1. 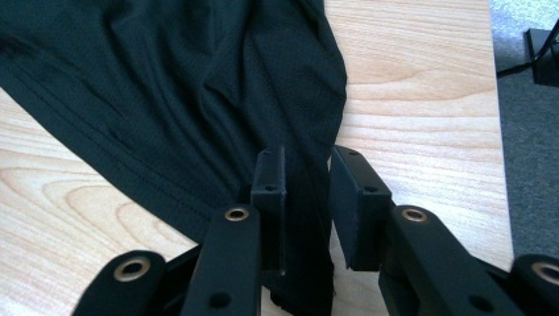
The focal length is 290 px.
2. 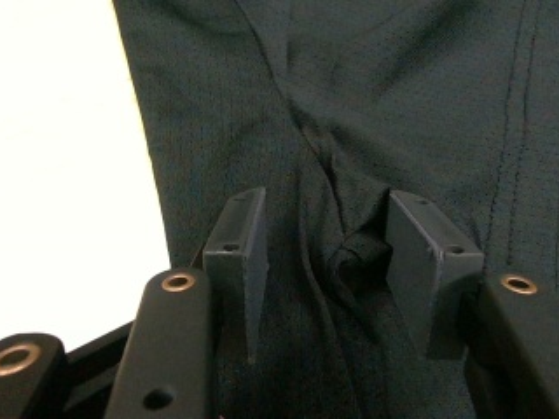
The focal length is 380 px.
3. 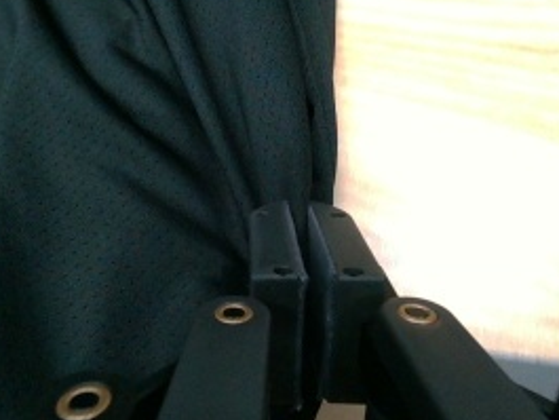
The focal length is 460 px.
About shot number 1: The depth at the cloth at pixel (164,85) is 164 mm.
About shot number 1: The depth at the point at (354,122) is 155 mm.
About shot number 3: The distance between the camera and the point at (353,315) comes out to 77 mm.
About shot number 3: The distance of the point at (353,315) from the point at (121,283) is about 57 mm.
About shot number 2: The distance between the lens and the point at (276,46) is 135 mm.
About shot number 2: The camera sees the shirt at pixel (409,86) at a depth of 133 mm.
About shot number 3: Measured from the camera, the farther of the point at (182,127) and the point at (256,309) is the point at (182,127).
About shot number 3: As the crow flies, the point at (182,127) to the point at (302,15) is 52 mm.
